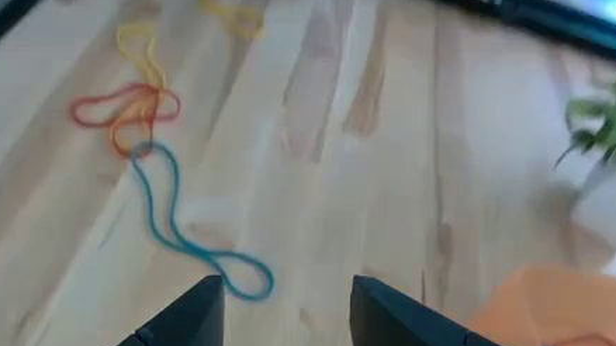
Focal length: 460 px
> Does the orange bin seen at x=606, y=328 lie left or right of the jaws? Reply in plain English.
Horizontally, the orange bin seen at x=606, y=328 is offset from the gripper to the right.
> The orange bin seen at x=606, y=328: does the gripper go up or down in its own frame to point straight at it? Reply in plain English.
In the gripper's own frame, pointing straight at the orange bin seen at x=606, y=328 requires the gripper to move down.
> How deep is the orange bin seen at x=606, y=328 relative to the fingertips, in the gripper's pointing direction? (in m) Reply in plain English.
In the gripper's forward direction, the gap from the tips to the orange bin seen at x=606, y=328 measures 0.172 metres.
